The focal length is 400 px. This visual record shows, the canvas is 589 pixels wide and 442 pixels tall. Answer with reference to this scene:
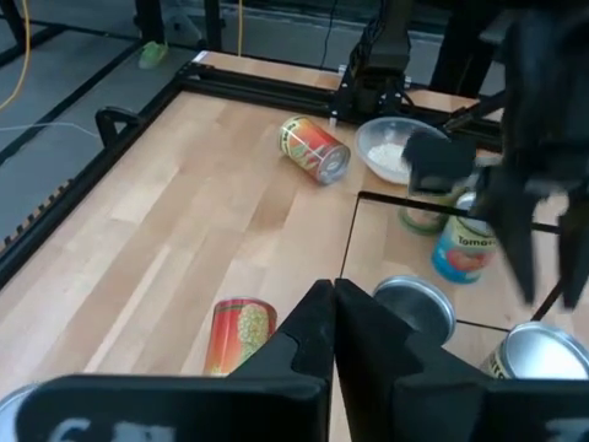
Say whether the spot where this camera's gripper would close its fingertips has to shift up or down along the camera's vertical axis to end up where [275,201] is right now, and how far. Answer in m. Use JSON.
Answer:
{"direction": "up", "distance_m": 0.048}

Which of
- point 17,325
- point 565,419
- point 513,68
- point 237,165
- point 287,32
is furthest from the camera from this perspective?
point 287,32

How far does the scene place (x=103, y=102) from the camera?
2.274 m

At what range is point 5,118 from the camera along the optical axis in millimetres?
2099

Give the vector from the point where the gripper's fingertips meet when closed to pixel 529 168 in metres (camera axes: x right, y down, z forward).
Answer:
(0.145, -0.054, 0.152)

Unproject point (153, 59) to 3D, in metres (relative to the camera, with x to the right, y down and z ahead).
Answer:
(-0.924, -1.061, 2.604)

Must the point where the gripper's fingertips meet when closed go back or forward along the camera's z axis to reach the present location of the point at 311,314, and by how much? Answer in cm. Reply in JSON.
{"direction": "back", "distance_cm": 2.8}

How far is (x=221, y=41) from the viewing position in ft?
8.413

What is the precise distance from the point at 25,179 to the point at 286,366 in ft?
7.008

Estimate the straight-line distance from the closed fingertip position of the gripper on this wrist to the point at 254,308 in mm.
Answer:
294

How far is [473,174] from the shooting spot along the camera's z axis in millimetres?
275

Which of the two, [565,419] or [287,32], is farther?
[287,32]

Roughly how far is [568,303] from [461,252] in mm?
220

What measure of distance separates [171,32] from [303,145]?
110.00 inches

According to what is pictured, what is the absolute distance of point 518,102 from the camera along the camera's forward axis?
27.2 centimetres

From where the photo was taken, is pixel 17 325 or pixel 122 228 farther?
pixel 122 228

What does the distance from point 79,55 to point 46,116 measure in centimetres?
72.8

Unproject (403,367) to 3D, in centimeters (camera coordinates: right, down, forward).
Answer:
(1.7, 2.3, 6.1)

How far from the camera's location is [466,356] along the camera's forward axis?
43.9cm

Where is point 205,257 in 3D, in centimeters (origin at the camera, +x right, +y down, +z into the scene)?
(-11.4, 4.7, 51.0)

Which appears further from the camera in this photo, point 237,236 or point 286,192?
point 286,192

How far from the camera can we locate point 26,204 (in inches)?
66.74

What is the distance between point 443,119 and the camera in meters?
0.736

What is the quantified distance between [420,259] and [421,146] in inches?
11.39

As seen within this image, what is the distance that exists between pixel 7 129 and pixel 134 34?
4.142ft

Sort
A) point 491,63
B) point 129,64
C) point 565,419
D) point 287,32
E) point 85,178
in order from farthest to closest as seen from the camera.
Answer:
point 287,32, point 129,64, point 491,63, point 85,178, point 565,419

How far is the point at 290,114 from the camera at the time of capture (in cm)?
75.4
